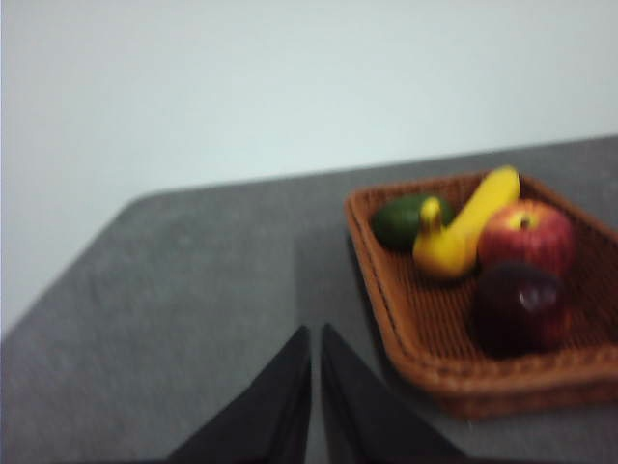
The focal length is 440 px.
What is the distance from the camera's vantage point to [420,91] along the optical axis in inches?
27.50

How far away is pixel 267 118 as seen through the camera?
2.297ft

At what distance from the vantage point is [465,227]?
37.8cm

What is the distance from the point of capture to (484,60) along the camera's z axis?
684mm

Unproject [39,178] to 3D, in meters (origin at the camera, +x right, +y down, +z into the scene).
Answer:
(-0.447, -0.088, 0.711)

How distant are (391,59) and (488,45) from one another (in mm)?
149

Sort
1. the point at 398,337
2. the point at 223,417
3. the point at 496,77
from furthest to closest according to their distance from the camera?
the point at 496,77
the point at 398,337
the point at 223,417

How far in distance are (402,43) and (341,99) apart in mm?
120

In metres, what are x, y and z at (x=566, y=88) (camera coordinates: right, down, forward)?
(0.405, -0.234, 0.714)

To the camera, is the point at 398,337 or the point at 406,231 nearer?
the point at 398,337

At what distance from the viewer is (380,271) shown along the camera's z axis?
32.4cm

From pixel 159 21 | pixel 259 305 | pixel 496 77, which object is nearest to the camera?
pixel 259 305

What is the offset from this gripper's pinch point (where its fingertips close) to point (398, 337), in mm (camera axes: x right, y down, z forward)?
(47, 32, 133)

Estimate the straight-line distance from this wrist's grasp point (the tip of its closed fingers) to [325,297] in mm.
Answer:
288

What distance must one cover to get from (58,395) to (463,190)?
416 mm

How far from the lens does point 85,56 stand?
64.2cm

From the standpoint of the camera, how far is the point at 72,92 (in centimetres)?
66.1

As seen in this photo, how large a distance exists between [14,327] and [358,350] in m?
0.333

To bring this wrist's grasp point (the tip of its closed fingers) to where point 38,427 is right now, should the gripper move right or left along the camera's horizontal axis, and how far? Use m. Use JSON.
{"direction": "left", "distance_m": 0.195}

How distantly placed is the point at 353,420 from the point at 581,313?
12.75 inches

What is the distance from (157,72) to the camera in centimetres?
65.9

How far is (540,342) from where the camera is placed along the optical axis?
26.6cm

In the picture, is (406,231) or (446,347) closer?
(446,347)

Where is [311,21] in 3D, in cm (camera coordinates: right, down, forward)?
(-0.7, -30.9, 64.4)

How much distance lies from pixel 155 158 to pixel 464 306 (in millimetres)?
552

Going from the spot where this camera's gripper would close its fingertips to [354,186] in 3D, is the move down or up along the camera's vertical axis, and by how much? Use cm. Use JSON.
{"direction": "up", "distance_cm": 10.1}

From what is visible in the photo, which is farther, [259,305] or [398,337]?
[259,305]
